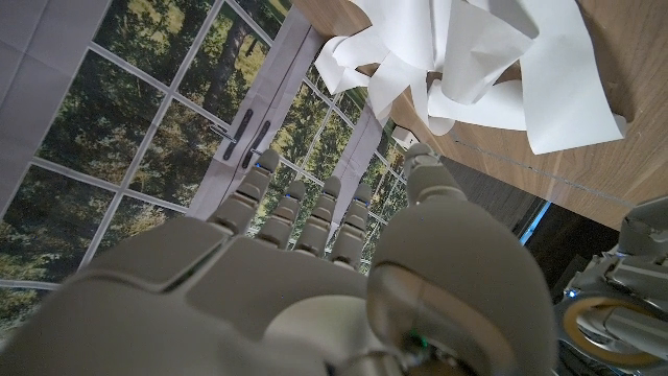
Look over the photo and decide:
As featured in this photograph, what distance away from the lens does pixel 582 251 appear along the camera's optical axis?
152.2 centimetres

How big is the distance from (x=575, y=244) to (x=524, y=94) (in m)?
1.88

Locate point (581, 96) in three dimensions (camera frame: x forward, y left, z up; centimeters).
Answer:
(25.8, -27.0, 10.1)

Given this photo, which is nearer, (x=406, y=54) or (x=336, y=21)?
(x=406, y=54)

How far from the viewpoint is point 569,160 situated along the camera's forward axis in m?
0.45

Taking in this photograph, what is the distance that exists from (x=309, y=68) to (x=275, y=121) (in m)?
0.16

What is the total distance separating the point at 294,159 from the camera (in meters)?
0.66

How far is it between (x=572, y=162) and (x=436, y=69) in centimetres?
31.6

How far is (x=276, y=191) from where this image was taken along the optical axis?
65.4cm

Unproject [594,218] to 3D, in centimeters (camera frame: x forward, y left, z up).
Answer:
(64.3, -70.8, -5.9)

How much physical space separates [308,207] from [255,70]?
14.96 inches

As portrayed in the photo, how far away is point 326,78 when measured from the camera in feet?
2.00

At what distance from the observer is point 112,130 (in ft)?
1.40

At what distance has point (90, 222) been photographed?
0.44 m

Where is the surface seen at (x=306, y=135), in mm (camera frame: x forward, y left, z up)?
(659, 90, 159)

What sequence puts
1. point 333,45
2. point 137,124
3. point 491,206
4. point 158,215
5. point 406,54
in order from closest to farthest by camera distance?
point 406,54
point 137,124
point 158,215
point 333,45
point 491,206

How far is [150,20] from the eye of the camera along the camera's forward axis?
1.312 feet

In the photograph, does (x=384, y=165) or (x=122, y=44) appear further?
(x=384, y=165)

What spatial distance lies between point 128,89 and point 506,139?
76.7 cm

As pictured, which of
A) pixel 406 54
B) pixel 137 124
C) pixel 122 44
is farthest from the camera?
pixel 137 124

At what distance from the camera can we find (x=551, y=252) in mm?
1608

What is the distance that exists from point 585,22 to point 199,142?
2.019ft

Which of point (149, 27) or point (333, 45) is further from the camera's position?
point (333, 45)
